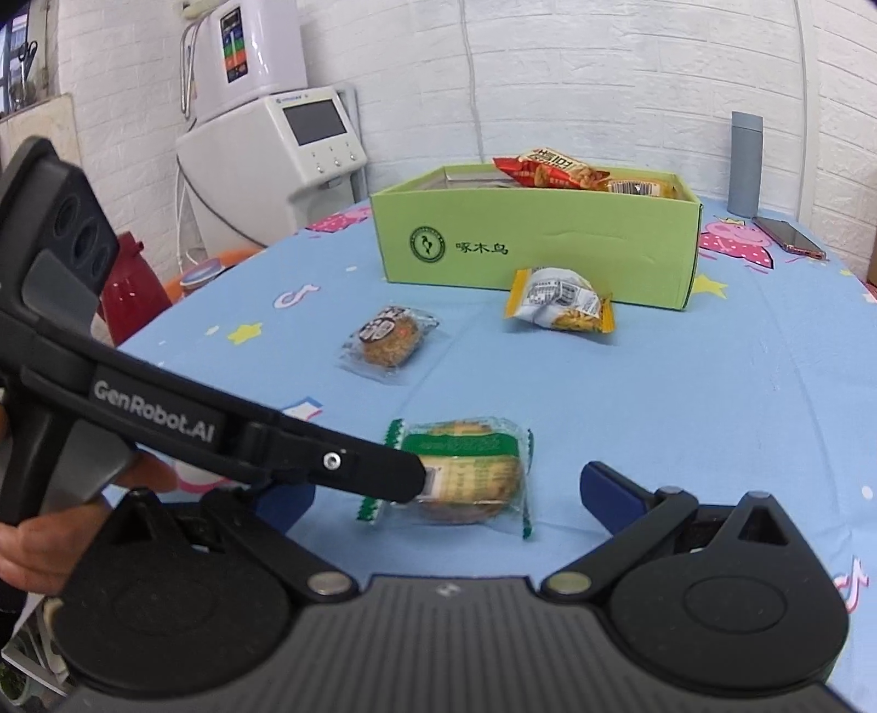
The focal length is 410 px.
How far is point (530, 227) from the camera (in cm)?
31.1
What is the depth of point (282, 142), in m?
0.676
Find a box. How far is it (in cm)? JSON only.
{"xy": [461, 226], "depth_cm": 33.4}
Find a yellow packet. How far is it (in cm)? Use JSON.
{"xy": [552, 298], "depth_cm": 28.5}
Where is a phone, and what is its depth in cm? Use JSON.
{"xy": [790, 238], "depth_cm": 42.2}
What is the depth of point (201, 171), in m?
0.800
